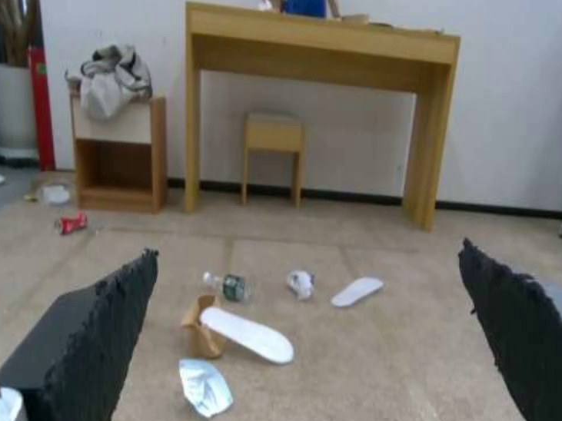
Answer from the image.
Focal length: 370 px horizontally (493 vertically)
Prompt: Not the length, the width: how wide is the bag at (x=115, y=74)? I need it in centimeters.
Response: Approximately 32 centimeters.

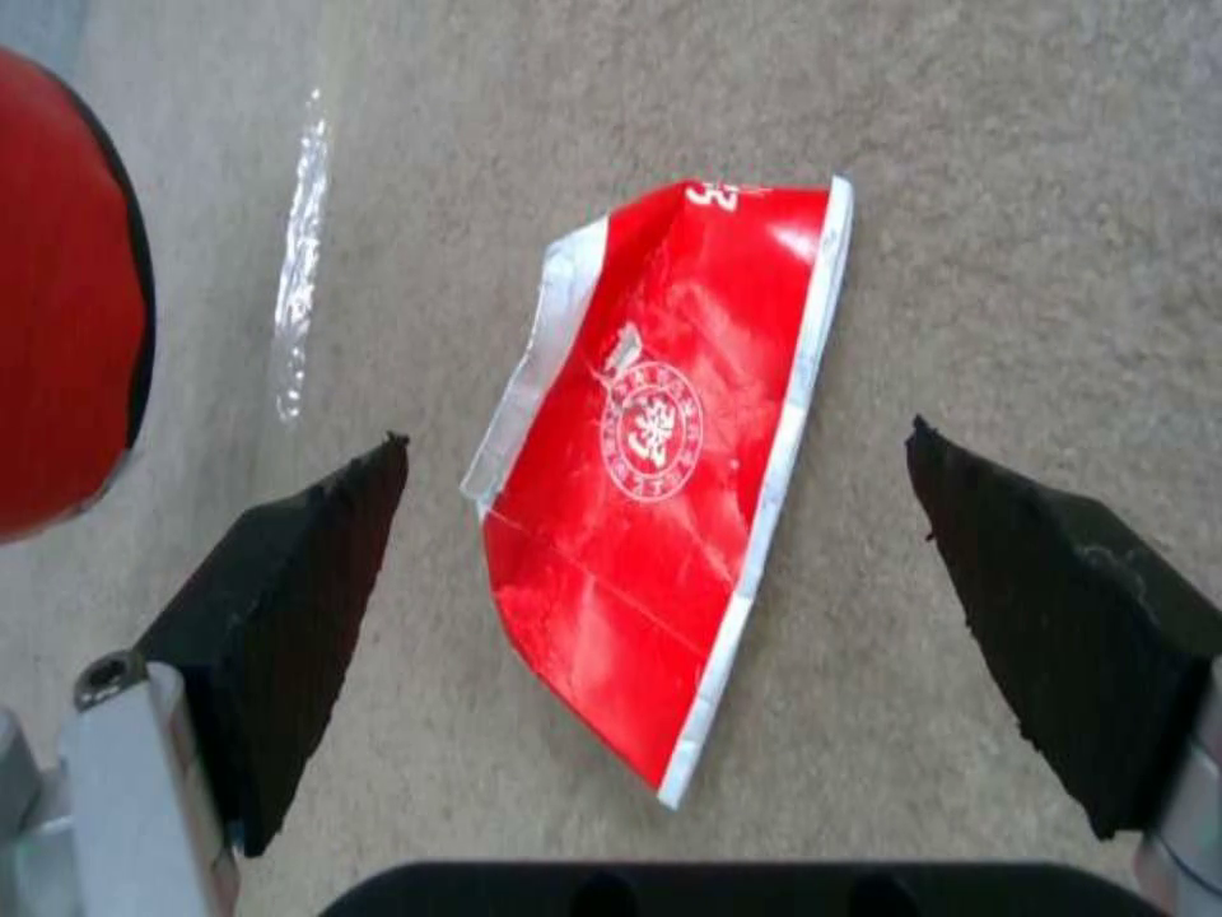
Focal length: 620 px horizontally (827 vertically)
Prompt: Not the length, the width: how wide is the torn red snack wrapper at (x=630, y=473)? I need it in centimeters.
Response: Approximately 9 centimeters.

